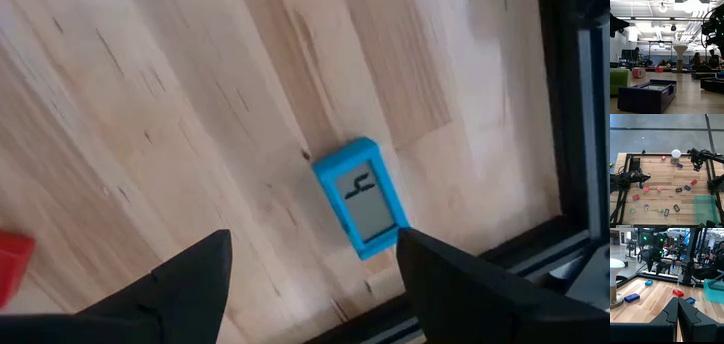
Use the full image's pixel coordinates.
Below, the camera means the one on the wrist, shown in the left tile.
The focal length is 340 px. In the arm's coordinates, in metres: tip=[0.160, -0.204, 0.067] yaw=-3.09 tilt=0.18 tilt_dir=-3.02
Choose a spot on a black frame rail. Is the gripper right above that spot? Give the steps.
Black frame rail: pixel (564, 110)
Going straight down, the gripper lands at: (284, 167)
Error right in the picture: about 0.161 m
Error up in the picture: about 0.029 m
Picture right, in the arm's axes = (cos(yaw), sin(yaw)) = (cos(-3.09), sin(-3.09)) = (-0.999, -0.052)
Picture up, in the arm's axes = (-sin(yaw), cos(yaw)) = (0.052, -0.999)
Move = error right * picture right + error up * picture up = 0.161 * (-0.999, -0.052) + 0.029 * (0.052, -0.999) = (-0.159, -0.037) m
Target = tip + move = (0.160, -0.204) + (-0.159, -0.037) = (0.001, -0.241) m
Length of the move = sqrt((-0.159)^2 + (-0.037)^2) = 0.163 m
Lined up (within 0.02 m)? 0.163 >= 0.02, so no
